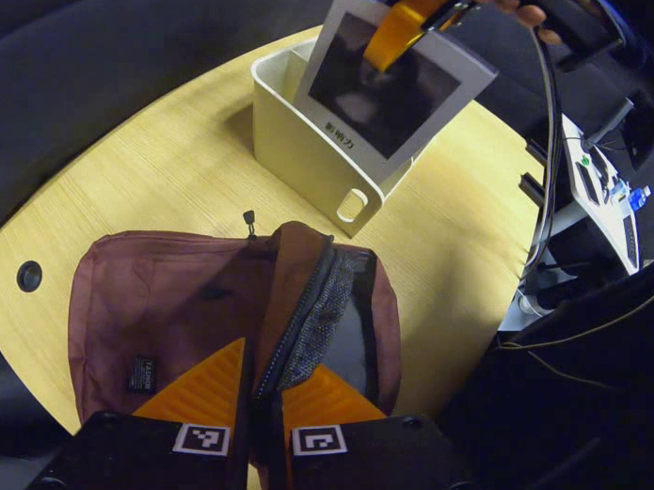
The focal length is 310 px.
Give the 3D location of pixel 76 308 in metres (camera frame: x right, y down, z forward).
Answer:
(-0.250, 0.082, 0.225)

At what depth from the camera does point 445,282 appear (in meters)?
0.462

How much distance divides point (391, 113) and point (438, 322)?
342mm

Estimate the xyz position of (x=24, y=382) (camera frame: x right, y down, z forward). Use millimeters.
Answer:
(-416, 254, 226)

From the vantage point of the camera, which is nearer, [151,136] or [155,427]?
[155,427]

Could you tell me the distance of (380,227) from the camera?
462 millimetres

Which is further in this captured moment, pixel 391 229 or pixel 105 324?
pixel 391 229

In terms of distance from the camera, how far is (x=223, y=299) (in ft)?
0.979

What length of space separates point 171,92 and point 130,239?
1.290 feet

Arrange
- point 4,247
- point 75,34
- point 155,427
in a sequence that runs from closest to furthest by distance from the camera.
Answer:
point 155,427, point 75,34, point 4,247

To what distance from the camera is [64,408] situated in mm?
238

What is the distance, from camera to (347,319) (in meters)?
0.386

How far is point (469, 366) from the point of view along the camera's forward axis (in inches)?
16.84

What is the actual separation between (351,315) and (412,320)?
0.343ft

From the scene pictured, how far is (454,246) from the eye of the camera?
49.0cm

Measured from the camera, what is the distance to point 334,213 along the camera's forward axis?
1.370 ft

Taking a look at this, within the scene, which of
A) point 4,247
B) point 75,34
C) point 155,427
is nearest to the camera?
point 155,427

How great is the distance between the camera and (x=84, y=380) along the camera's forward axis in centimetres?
20.0

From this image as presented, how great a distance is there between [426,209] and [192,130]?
429 millimetres

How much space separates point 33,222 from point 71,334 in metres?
0.271

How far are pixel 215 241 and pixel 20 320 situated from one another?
0.354 m

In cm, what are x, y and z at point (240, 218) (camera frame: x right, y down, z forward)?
(-12.0, -4.2, 40.7)

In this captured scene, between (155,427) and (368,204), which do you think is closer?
(155,427)
